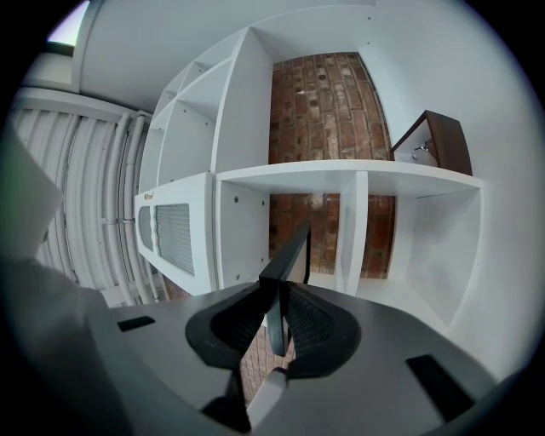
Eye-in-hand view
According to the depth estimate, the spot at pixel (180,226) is 280mm from the camera.
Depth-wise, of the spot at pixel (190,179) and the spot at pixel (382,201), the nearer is the spot at pixel (190,179).
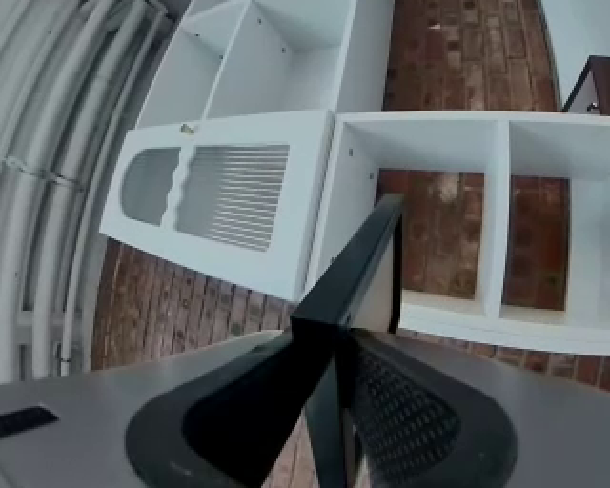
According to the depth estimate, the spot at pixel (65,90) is 916mm from the camera.
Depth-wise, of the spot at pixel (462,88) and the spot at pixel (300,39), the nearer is the spot at pixel (462,88).
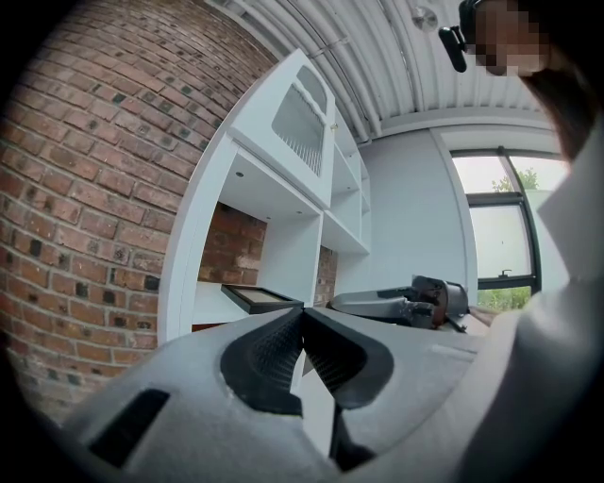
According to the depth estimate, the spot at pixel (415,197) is 1033mm from the camera.
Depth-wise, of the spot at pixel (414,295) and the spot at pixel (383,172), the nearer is the spot at pixel (414,295).
